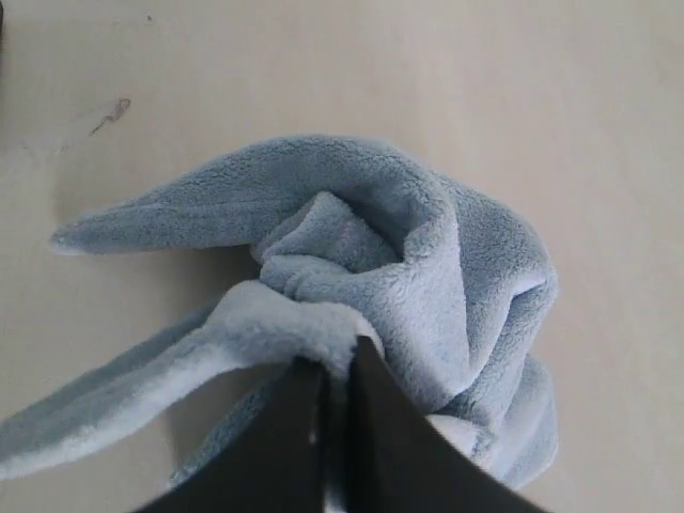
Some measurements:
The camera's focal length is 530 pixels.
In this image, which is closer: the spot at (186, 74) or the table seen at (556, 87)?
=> the spot at (186, 74)
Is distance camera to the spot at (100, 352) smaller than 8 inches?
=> nope
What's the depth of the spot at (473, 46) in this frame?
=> 18.8 inches
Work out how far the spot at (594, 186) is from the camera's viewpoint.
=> 18.0 inches
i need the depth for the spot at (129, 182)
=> 13.3 inches
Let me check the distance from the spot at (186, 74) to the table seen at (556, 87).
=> 13.0 inches
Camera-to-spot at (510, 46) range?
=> 19.4 inches
